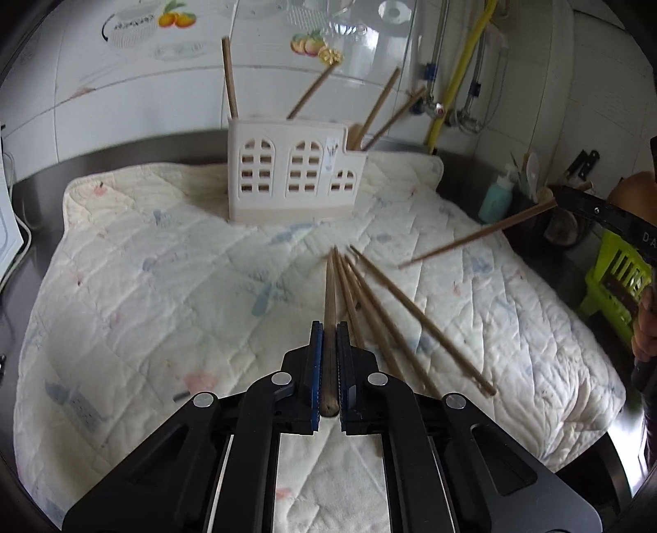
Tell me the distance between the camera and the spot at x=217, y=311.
approx. 20.6 centimetres
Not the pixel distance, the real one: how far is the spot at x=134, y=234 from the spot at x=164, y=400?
approx. 24.4 centimetres
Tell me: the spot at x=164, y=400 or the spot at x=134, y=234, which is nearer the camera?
the spot at x=164, y=400
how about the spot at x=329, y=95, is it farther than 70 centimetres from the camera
no
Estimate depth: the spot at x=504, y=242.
approx. 41.3 centimetres
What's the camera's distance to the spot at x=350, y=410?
approx. 6.7 centimetres
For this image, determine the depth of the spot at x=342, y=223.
approx. 36.6 centimetres
